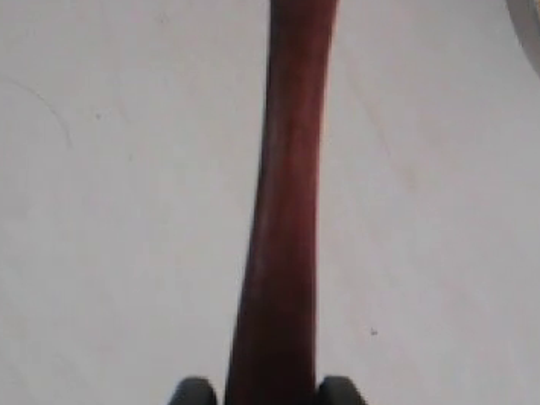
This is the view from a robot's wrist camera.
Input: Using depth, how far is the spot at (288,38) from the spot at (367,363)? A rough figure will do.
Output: 0.19 m.
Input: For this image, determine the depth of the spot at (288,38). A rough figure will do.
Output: 0.11 m.
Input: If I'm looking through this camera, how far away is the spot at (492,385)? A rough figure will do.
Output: 0.28 m.
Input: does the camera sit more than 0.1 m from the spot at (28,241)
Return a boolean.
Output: True
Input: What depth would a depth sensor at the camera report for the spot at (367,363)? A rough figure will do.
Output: 0.28 m.
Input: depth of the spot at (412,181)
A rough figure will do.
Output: 0.26 m.
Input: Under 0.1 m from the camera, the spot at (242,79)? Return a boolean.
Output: False
